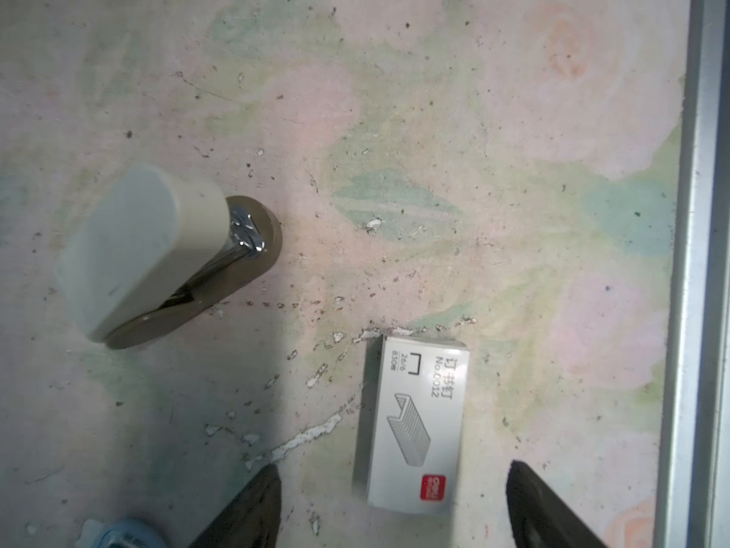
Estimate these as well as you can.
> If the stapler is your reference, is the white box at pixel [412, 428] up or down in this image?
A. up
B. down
B
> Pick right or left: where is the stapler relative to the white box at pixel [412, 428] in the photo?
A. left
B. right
A
